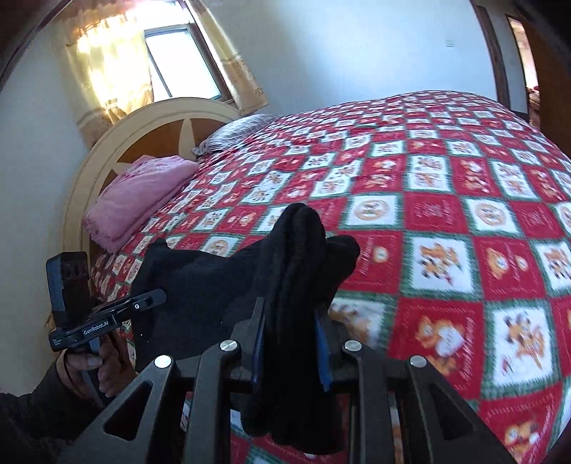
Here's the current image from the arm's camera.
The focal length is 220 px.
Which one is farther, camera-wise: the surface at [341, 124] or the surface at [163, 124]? The surface at [163, 124]
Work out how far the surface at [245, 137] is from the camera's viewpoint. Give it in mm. Approx. 1226 mm
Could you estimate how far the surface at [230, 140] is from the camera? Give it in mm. Approx. 1219 mm
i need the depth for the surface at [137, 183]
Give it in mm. Approx. 746 mm
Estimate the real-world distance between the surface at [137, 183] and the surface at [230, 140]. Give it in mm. Approx. 673 mm
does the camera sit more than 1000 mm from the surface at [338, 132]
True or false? False
